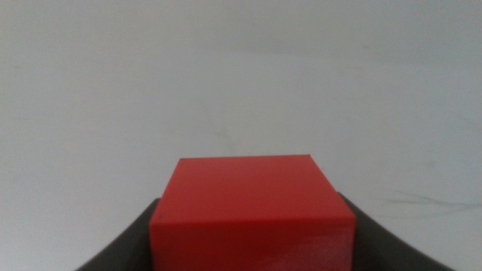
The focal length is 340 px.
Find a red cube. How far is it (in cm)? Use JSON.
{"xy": [253, 214], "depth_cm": 8.7}
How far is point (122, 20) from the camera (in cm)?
20.5
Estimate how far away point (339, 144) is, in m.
0.216
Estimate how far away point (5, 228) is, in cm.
23.6
